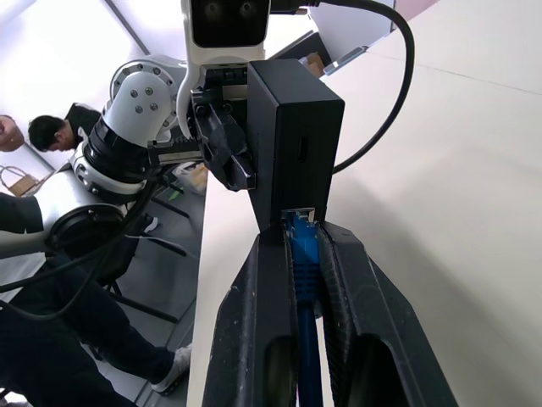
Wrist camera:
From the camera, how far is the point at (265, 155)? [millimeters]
99 mm

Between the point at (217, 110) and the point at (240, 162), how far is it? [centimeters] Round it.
5 cm

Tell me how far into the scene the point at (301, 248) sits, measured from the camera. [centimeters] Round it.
8 cm

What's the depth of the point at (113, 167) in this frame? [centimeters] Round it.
27 cm

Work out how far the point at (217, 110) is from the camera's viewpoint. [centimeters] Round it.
16 cm

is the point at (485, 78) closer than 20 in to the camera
yep

